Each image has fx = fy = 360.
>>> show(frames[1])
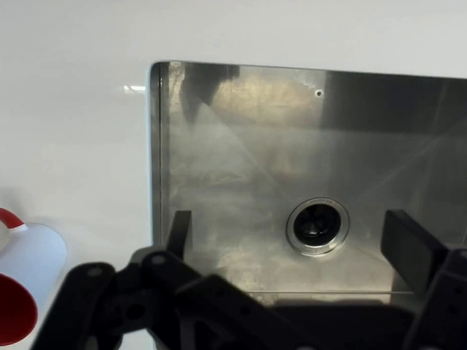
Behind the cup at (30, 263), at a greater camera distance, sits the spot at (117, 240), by 8.4 cm.
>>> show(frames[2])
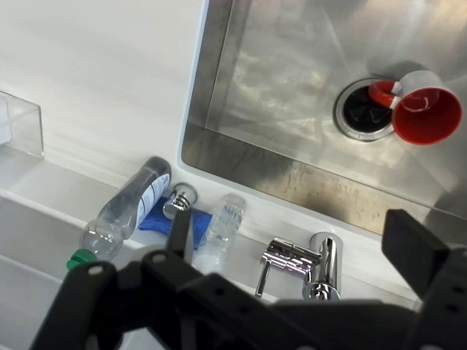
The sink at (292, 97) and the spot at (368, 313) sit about 60.0 cm from each other.
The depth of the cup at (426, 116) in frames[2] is 57.5 cm.
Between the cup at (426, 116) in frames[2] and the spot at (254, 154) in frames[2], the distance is 29.5 cm.
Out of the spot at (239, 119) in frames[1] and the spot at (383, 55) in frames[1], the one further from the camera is the spot at (239, 119) in frames[1].
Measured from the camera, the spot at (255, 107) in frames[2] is 68.8 cm away.
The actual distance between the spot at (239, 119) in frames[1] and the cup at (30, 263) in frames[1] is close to 34.9 cm.
